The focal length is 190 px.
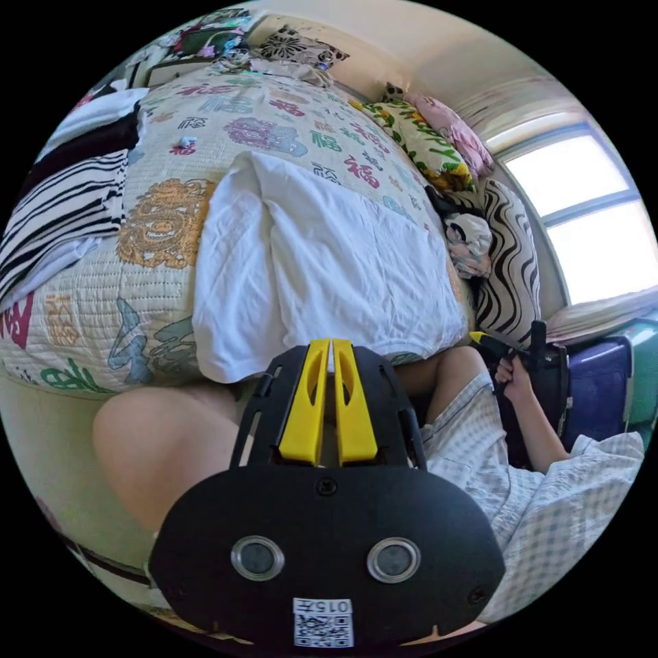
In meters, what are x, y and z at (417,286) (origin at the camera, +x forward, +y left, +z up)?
(0.351, -0.173, 0.098)

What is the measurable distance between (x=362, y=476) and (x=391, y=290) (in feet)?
0.967

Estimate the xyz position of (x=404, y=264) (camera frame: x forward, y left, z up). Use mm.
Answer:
(340, -141, 138)

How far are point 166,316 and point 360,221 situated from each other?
12.27 inches

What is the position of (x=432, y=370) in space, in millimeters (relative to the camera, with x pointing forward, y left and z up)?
(442, -259, -86)

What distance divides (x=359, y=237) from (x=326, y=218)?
63mm

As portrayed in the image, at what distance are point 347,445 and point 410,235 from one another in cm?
45.8

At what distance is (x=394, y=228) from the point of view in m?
0.351

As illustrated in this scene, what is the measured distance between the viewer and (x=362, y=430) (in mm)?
67

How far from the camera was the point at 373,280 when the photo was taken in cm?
28.0

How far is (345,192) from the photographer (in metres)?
0.290

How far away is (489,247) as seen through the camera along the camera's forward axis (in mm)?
520

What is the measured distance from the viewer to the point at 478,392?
0.299 meters

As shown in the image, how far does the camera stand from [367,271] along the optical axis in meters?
0.275

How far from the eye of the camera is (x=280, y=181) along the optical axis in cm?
22.3

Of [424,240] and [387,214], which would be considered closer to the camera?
[387,214]

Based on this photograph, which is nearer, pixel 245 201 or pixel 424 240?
pixel 245 201

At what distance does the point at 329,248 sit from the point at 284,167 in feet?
0.558

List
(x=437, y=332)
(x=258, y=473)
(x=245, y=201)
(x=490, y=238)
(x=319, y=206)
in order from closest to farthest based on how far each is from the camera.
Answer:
(x=258, y=473), (x=245, y=201), (x=319, y=206), (x=437, y=332), (x=490, y=238)

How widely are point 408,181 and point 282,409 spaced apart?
0.780 m

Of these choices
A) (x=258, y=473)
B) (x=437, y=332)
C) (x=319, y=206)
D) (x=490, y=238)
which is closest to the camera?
(x=258, y=473)

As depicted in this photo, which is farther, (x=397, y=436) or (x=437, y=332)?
(x=437, y=332)

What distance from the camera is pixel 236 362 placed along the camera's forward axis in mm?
172
